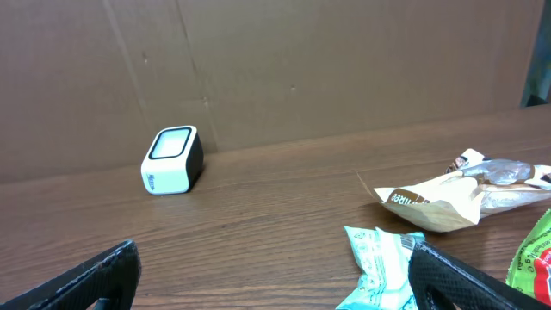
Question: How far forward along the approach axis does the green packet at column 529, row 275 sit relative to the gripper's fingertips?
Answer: Estimated 0.079 m.

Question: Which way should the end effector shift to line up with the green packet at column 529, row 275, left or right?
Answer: That's right.

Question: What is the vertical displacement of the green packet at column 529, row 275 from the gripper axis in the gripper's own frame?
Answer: 0.096 m down relative to the gripper axis.

